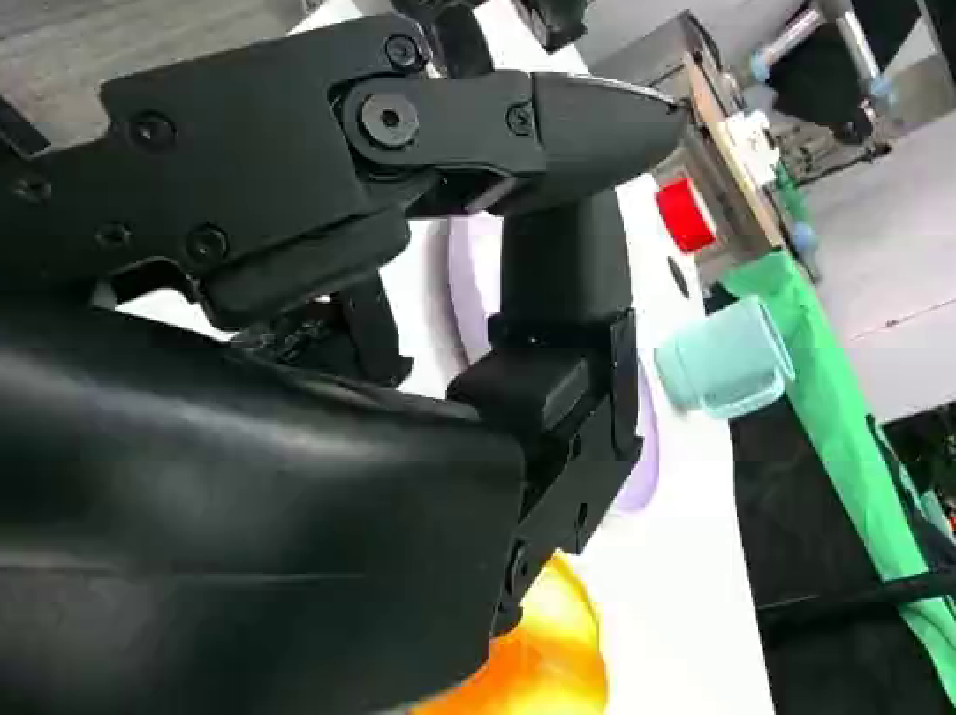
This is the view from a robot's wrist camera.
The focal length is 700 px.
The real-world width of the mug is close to 9.9 centimeters.
